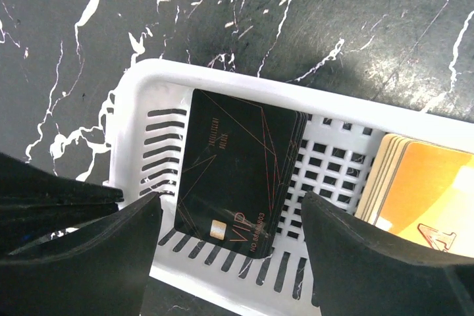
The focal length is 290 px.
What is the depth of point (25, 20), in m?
0.180
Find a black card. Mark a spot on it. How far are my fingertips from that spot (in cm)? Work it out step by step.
Where the fingertips would meet: at (230, 197), depth ~ 14.9 cm
Black card: at (242, 131), depth ~ 14.2 cm
Ahead = object depth - fingertip depth = 14.2 - 14.9 = -0.7 cm
Right of the fingertips ~ 0.6 cm
Down from the fingertips ~ -3.4 cm
Distance = sqrt(ahead**2 + right**2 + down**2) = sqrt((-0.7)**2 + 0.6**2 + (-3.4)**2) = 3.5 cm
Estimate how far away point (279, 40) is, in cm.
14.0
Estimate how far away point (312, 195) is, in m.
0.139
